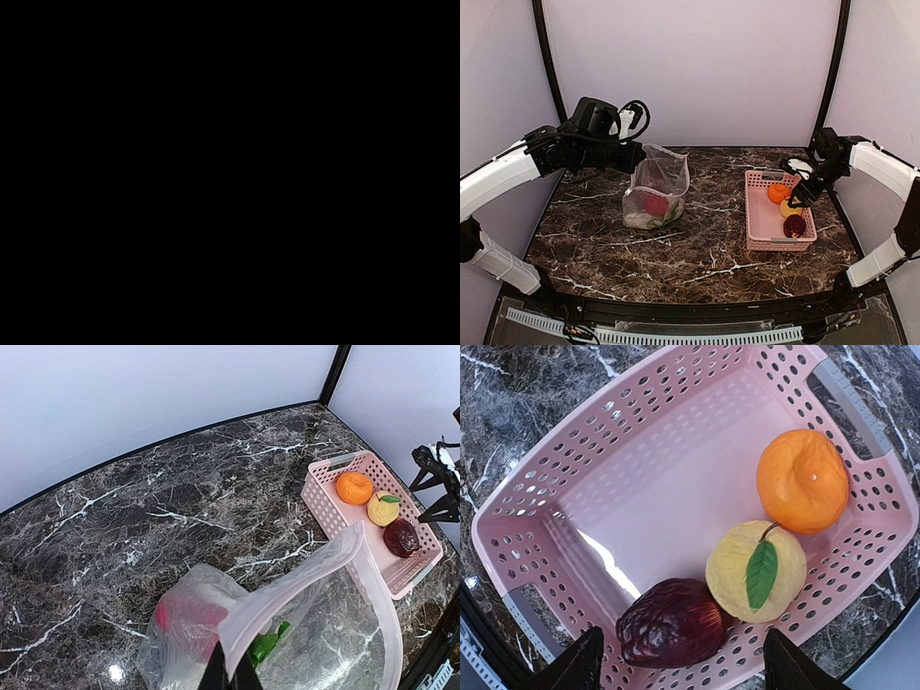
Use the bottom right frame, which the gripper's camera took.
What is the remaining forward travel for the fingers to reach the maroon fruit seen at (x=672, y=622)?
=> 5.1 centimetres or so.
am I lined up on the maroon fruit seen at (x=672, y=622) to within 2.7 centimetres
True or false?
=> False.
